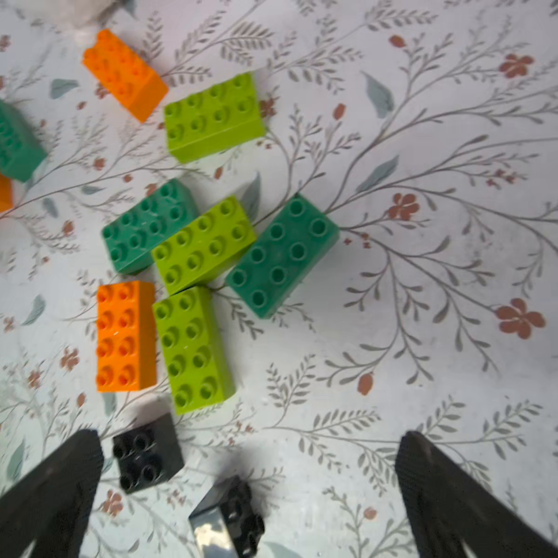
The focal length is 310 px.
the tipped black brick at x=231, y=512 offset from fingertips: left by 1.0 cm, down by 8.5 cm and forward by 2.9 cm
